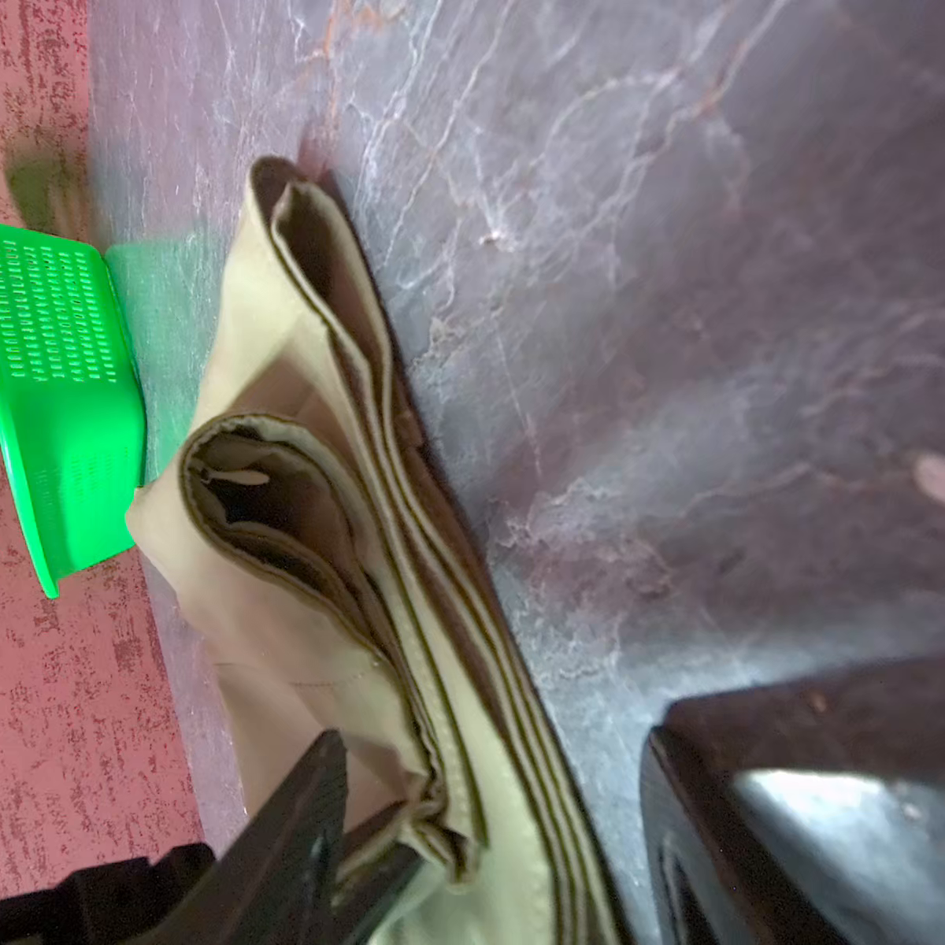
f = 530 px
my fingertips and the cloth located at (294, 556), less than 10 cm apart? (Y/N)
Y
